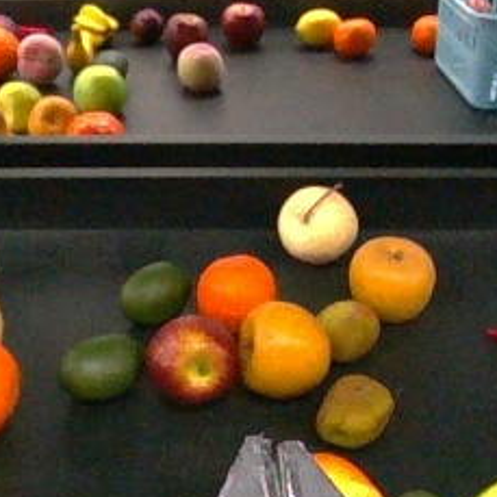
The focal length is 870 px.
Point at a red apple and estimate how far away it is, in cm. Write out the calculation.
Pixel: (192, 357)
Edge pixels: (162, 392), (226, 327)
Size in pixels = √((226 - 162)² + (392 - 327)²) = 91 px
Actual size ≈ 8.0 cm
Distance = focal length · actual size / size in pixels = 870 · 8.0 / 91 = 76.5 cm
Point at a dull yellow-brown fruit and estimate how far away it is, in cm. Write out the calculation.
Pixel: (354, 411)
Edge pixels: (326, 395), (382, 433)
Size in pixels = √((382 - 326)² + (433 - 395)²) = 68 px
Actual size ≈ 5.4 cm
Distance = focal length · actual size / size in pixels = 870 · 5.4 / 68 = 69.1 cm
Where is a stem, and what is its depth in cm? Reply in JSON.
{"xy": [320, 209], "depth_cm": 95.1}
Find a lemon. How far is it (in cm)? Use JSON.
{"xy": [317, 29], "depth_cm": 167.9}
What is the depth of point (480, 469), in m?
0.695
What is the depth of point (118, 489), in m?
0.679
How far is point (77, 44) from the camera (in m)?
1.551
